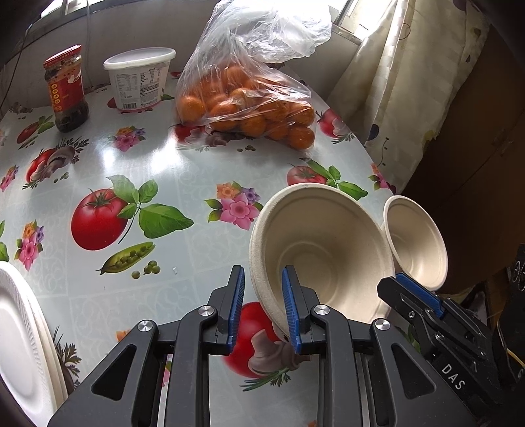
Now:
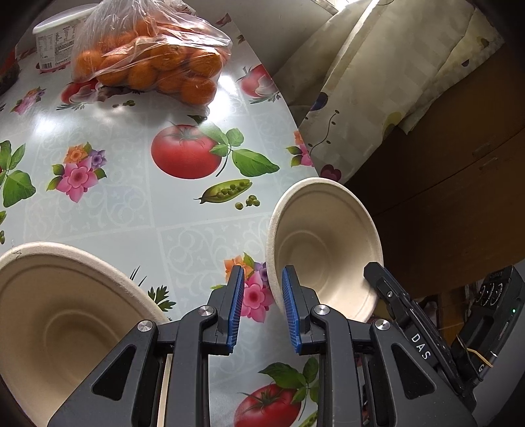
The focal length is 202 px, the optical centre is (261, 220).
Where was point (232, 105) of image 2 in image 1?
[321, 146]
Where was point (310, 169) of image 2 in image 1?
[387, 190]
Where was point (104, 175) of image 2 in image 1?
[262, 207]
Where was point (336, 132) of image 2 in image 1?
[389, 155]
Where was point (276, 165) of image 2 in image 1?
[365, 191]
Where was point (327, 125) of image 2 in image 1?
[381, 151]
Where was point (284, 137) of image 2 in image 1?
[365, 169]
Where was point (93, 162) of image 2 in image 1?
[248, 198]
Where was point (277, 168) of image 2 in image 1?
[366, 192]
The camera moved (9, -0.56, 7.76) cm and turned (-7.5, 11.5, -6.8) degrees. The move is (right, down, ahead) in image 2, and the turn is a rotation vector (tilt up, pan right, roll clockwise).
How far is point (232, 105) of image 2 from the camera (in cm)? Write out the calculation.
Same point in image 1: (321, 146)
Lens distortion: too large to triangulate
Depth by eye ≈ 22.1 cm
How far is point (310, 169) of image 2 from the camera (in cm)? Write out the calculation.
Same point in image 1: (387, 190)
Lens distortion: too large to triangulate
Depth by eye ≈ 21.3 cm
